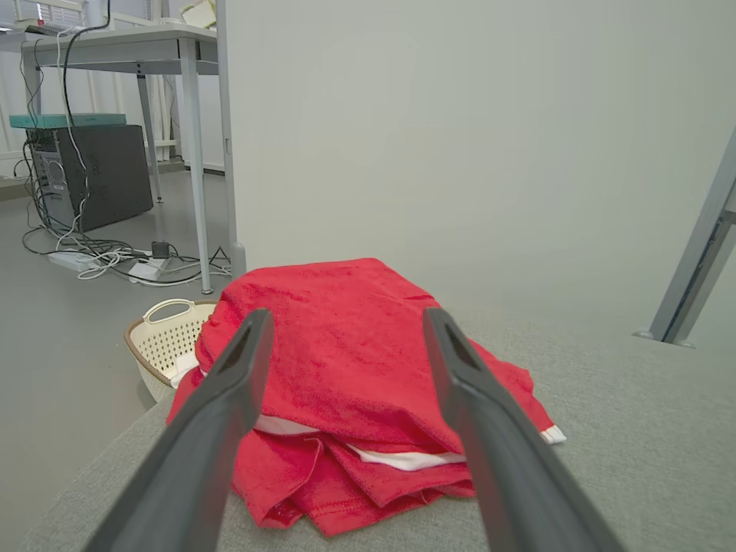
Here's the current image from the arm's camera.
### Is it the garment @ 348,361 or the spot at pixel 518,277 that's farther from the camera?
When the garment @ 348,361 and the spot at pixel 518,277 are compared by camera distance, the farther is the spot at pixel 518,277.

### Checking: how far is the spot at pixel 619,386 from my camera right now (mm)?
The distance between the lens and the spot at pixel 619,386 is 330 millimeters.

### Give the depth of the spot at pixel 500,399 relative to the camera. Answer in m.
The estimated depth of the spot at pixel 500,399 from the camera is 0.073 meters.

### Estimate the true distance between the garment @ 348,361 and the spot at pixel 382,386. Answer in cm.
The garment @ 348,361 and the spot at pixel 382,386 are 2.9 centimeters apart.

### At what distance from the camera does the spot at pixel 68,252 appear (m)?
Looking through the camera, the spot at pixel 68,252 is about 1.439 meters away.

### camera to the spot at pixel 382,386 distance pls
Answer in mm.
The estimated depth of the spot at pixel 382,386 from the camera is 238 millimeters.

